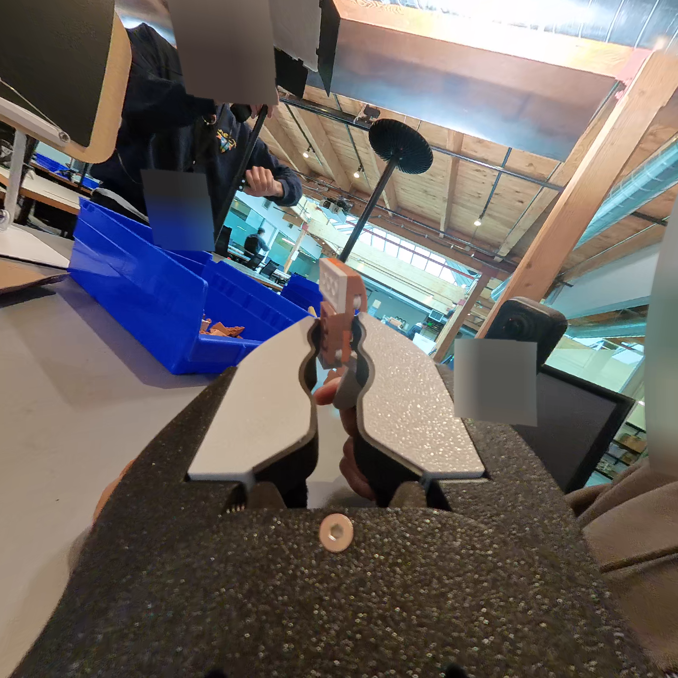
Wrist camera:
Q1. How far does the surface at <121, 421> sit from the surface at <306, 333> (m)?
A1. 0.176 meters

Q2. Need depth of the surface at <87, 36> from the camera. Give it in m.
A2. 0.417 meters

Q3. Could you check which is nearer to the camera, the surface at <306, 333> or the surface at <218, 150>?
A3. the surface at <306, 333>

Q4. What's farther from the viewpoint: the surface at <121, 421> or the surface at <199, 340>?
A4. the surface at <199, 340>

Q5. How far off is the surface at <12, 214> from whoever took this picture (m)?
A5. 0.405 meters

